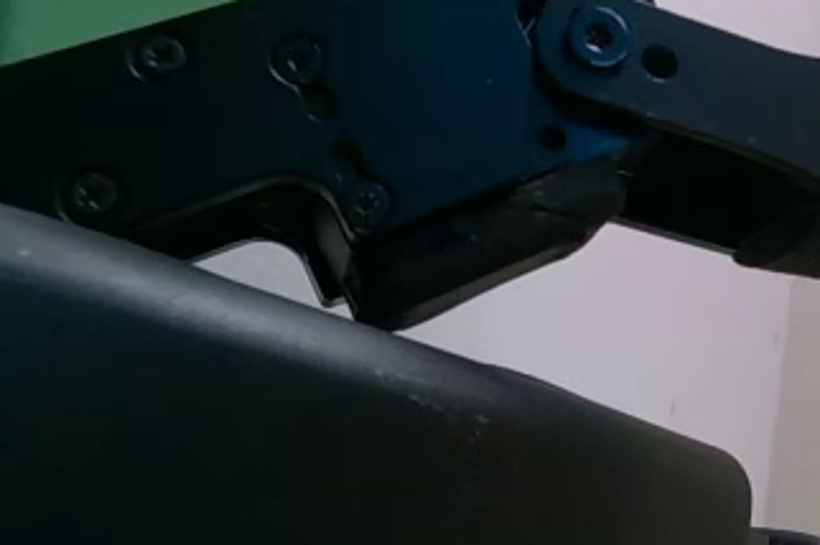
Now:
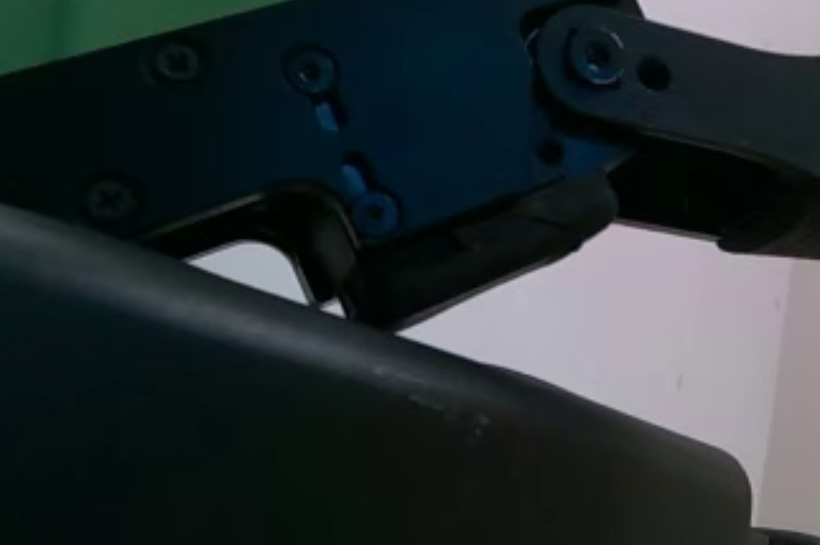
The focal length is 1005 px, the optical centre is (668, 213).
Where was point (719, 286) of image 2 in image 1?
[713, 315]
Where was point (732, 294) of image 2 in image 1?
[727, 324]
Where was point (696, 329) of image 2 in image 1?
[690, 358]
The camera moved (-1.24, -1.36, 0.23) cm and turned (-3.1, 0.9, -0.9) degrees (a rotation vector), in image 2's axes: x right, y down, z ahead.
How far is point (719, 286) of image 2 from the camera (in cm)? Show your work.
In image 1: (713, 315)
Lens distortion: small
With the camera's turn undone = (713, 315) rotated by (3.1, -0.9, 0.9) degrees = (696, 261)
Disparity in y = 261 - 286 = -25 px
Pixels from centre = 261 - 213 = 48 px
Depth = (focal length · move down - pixels from centre · move ahead) / disparity = (1005 · (-1.36) - 48 · 0.23) / (-25) = (-1366.8 - 11.04) / (-25) = -1377.84 / (-25) = 55.1 cm
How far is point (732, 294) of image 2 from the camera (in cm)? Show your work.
In image 1: (727, 324)
Lens distortion: small
With the camera's turn undone = (727, 324) rotated by (3.1, -0.9, 0.9) degrees = (710, 270)
Disparity in y = 270 - 294 = -24 px
Pixels from centre = 270 - 213 = 57 px
Depth = (focal length · move down - pixels from centre · move ahead) / disparity = (1005 · (-1.36) - 57 · 0.23) / (-24) = (-1366.8 - 13.11) / (-24) = -1379.91 / (-24) = 57.5 cm
